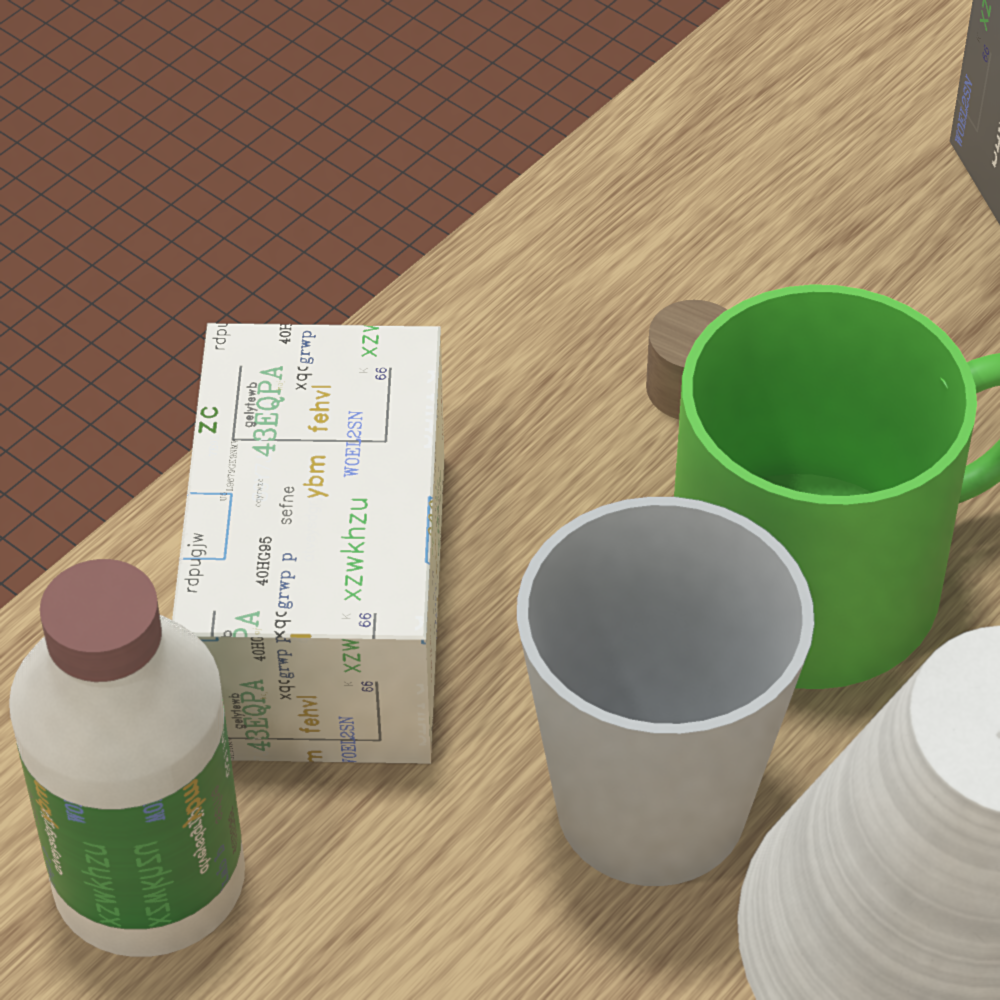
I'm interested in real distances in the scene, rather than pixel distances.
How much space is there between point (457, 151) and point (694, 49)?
3.707 feet

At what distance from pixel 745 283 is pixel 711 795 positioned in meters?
0.253

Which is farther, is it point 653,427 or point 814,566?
point 653,427

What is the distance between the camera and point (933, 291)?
964 mm

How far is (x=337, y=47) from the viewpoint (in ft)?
7.350

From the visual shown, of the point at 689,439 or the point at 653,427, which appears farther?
the point at 653,427

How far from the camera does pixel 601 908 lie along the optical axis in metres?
0.809

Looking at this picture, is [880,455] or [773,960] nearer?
[773,960]

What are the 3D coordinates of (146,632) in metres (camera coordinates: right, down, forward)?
(-0.090, 0.034, 0.714)

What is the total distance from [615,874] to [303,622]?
0.117 m

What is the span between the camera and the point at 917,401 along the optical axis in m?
0.856

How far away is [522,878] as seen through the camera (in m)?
0.815

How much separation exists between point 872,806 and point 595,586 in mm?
278

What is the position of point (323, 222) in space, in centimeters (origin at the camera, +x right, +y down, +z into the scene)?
(-13.3, -20.9, 211.5)

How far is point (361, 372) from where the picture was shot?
0.856 meters

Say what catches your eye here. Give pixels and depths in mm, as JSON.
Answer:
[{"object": "bottle", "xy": [127, 765], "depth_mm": 729}, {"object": "cup", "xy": [660, 655], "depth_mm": 823}]

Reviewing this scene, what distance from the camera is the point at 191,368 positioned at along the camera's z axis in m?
2.021

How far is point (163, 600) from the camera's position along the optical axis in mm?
880
